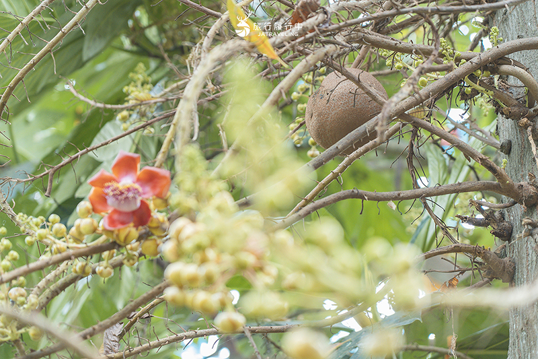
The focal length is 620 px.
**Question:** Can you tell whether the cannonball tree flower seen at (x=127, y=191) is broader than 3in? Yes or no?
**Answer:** Yes.

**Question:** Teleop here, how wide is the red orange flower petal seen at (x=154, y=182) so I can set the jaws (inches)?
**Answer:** 1.4in.

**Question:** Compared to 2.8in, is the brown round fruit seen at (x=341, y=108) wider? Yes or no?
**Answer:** Yes.

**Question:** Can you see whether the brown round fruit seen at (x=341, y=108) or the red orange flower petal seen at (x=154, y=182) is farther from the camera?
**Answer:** The brown round fruit.

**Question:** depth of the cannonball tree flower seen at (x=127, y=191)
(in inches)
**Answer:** 29.1in.

